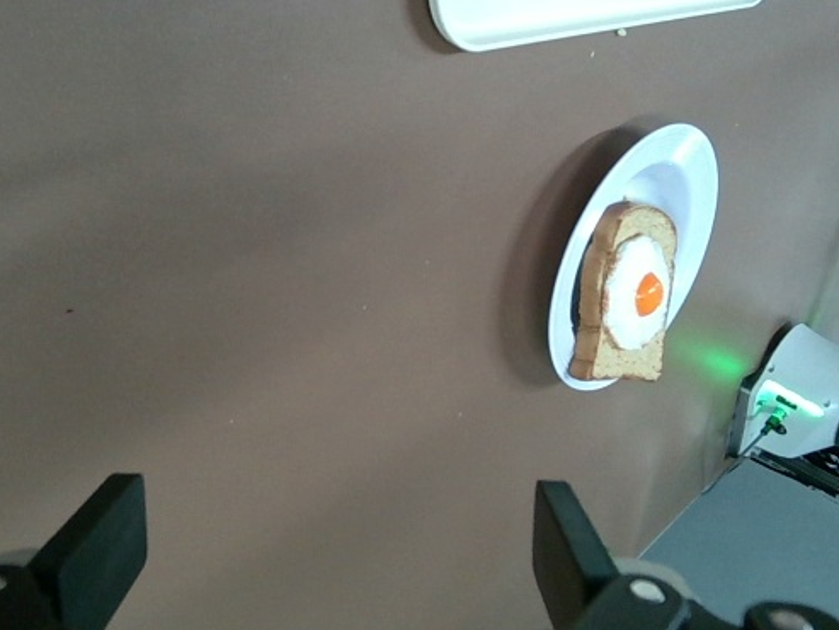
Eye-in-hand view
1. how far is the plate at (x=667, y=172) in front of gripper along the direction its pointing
35.8 cm
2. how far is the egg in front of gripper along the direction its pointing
34.0 cm
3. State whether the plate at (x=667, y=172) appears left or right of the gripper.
right
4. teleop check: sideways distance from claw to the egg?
right 20.3 cm
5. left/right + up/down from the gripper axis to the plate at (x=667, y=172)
right 23.1 cm, then up 10.4 cm
